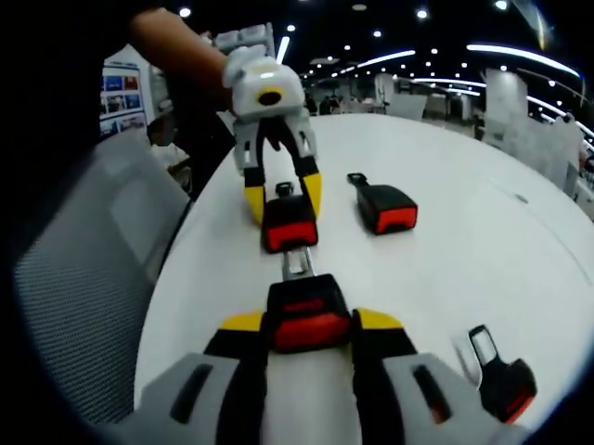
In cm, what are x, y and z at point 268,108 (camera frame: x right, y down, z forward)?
(-3.4, -11.4, 16.1)

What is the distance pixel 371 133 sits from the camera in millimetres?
634

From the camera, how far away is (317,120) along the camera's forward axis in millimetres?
1068

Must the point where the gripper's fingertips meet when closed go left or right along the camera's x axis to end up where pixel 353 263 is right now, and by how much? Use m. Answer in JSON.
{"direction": "right", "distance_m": 0.039}

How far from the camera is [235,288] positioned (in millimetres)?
157

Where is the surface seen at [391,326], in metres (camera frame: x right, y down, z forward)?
(0.043, 0.050, 0.081)

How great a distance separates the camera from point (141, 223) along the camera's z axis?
19.6 centimetres

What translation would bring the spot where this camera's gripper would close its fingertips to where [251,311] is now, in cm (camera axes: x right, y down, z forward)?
(-4.4, 0.3, 1.2)

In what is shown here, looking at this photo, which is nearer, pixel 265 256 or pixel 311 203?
pixel 265 256

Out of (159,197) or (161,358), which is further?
(159,197)

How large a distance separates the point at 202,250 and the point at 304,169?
14.9 centimetres

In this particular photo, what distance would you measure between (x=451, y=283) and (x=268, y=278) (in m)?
0.160

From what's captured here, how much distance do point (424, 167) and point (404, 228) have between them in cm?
24.4

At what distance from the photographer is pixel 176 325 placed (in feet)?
0.412

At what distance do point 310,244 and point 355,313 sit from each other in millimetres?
92

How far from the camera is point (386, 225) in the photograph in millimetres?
177

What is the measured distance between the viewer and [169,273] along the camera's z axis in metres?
0.178

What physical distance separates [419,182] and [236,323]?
0.324 meters

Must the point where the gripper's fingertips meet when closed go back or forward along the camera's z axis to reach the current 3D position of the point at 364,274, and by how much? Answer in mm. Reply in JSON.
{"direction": "forward", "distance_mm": 28}

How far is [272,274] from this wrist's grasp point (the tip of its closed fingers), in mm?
55

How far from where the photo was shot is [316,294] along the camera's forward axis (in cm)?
11.5

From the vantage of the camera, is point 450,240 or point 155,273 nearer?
point 450,240

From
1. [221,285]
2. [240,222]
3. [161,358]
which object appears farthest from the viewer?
[240,222]

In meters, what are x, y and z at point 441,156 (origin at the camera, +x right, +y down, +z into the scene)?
(0.356, -0.183, 0.393)

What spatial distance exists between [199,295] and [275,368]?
0.319 feet

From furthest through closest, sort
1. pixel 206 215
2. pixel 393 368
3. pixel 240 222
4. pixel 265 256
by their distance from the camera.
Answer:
pixel 206 215, pixel 240 222, pixel 265 256, pixel 393 368

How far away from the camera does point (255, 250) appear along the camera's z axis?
194 mm
